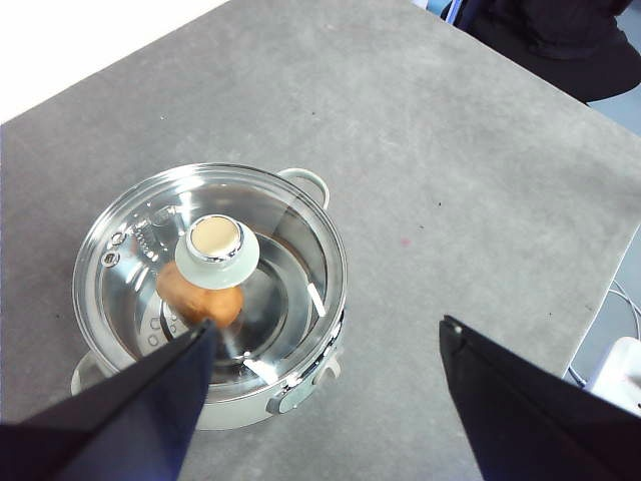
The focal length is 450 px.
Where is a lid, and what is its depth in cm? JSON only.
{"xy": [227, 245], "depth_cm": 37.1}
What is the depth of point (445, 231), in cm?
63.8
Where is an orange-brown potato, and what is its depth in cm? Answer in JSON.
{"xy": [196, 303], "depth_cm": 43.3}
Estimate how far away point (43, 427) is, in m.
0.072
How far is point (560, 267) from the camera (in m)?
0.630
